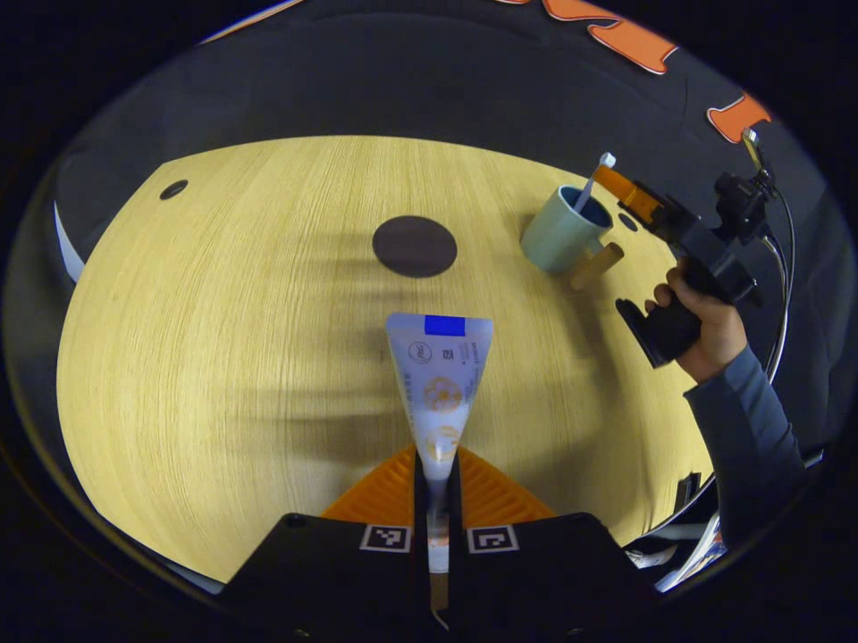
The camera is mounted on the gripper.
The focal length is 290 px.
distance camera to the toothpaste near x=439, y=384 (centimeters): 12.3
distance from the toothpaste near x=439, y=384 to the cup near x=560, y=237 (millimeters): 271
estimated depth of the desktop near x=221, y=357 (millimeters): 218
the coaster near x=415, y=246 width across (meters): 0.104
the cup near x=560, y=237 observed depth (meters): 0.296
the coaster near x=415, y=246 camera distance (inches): 12.8
